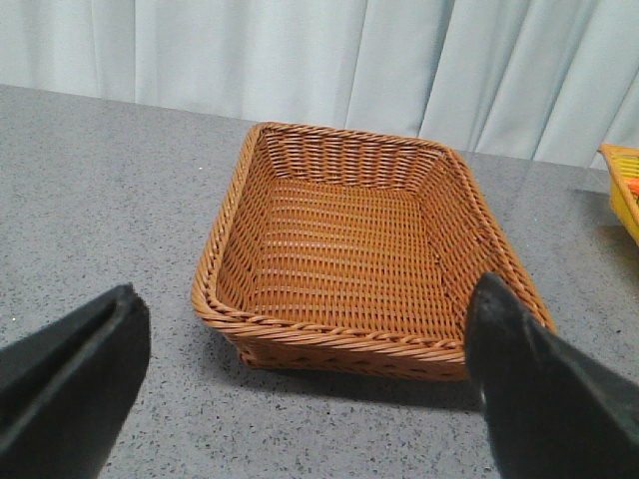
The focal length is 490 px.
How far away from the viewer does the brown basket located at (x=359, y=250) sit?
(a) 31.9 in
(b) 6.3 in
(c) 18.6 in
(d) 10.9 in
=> (c) 18.6 in
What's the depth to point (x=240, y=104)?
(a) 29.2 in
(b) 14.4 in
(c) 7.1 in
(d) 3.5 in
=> (a) 29.2 in
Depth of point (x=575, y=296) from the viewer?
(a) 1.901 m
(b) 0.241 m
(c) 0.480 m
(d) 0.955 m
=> (c) 0.480 m
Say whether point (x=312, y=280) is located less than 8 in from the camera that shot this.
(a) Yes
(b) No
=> (b) No
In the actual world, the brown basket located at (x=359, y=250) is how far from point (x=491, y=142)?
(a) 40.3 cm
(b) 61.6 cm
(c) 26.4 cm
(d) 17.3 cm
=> (a) 40.3 cm
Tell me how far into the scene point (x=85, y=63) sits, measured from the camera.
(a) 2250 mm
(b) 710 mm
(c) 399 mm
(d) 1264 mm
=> (b) 710 mm
